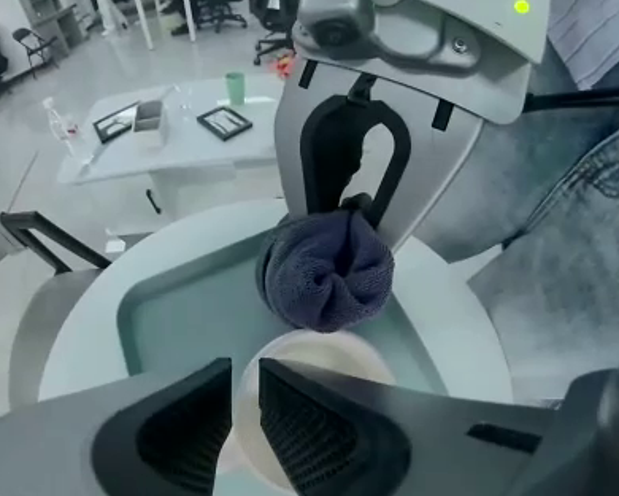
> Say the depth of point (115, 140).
56 cm.
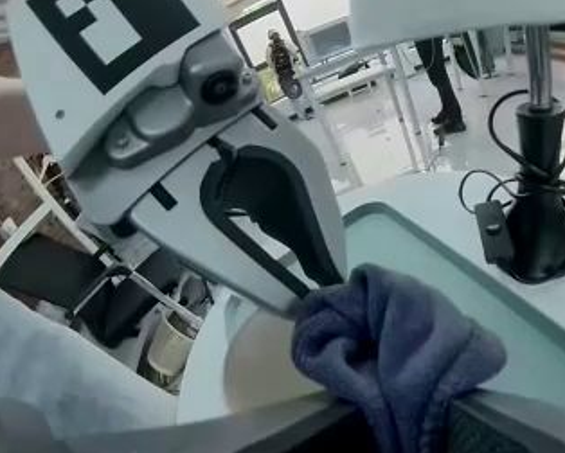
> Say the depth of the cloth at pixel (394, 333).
9 cm.
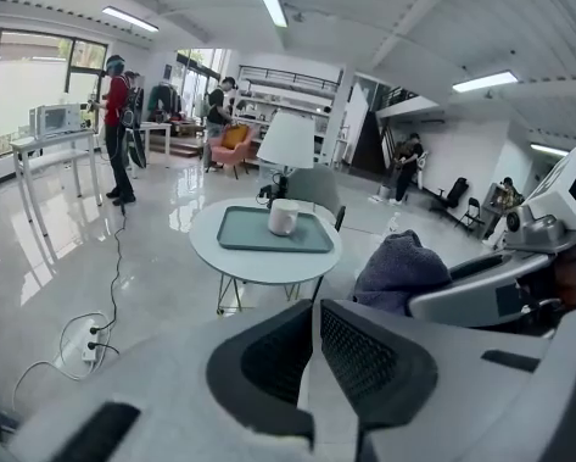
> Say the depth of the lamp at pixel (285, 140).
55 cm.
